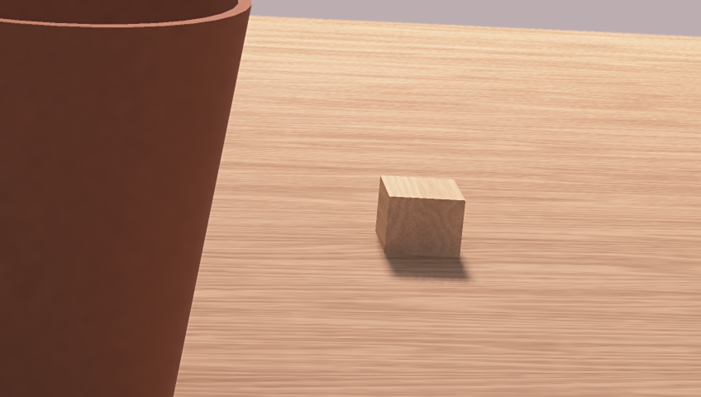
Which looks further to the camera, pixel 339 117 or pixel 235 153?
pixel 339 117

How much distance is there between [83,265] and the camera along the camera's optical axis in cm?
41.0

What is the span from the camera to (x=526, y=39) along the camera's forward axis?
100.8 centimetres

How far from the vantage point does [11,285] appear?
40.9 cm

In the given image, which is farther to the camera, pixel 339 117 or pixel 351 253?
pixel 339 117

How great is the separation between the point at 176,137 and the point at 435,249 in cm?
21.9

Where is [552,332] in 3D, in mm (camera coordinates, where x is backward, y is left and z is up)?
(-557, -59, -39)

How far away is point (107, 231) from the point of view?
1.342 feet

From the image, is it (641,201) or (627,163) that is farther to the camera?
(627,163)

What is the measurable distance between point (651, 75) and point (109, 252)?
57.1 centimetres

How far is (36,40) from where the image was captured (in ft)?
1.273

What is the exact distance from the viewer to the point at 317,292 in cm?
57.4

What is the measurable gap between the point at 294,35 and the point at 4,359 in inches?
22.19

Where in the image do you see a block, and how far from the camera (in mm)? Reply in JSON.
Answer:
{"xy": [420, 216], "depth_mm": 615}

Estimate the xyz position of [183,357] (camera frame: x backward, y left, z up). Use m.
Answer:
(-0.511, 0.044, -0.042)

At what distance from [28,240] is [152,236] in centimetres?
2.8

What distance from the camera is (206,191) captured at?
16.96 inches

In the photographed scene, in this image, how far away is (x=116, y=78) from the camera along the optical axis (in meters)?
0.395
